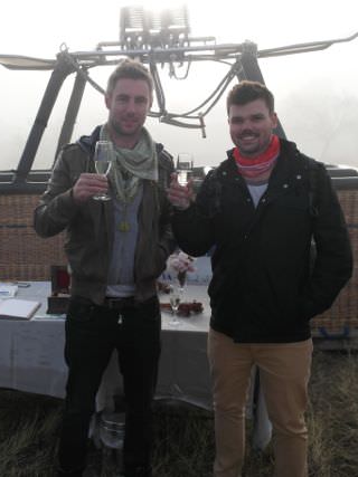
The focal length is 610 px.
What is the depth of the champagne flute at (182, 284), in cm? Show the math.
Edge pixels: (182, 270), (180, 296)
Actual span ~ 13.0 cm
Span in the image = sqrt((182 - 180)**2 + (296 - 270)**2) = 26 px
Distance = focal length * actual span / span in the image = 610 * 13.0 / 26 = 305.0 cm
